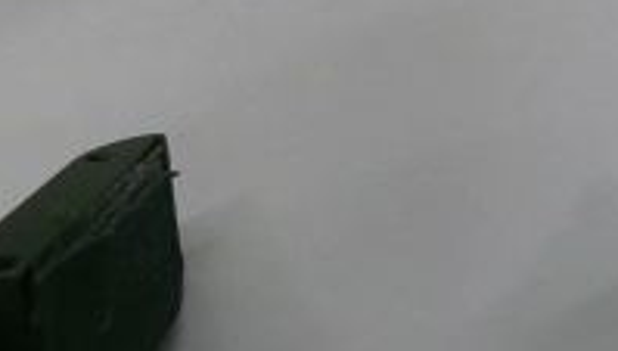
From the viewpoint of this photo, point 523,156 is 0.11 m away.
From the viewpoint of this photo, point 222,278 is 0.11 m away.
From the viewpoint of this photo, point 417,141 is 0.11 m away.
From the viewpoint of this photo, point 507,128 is 0.11 m away.
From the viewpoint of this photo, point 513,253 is 0.10 m away.
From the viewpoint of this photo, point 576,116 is 0.11 m away.
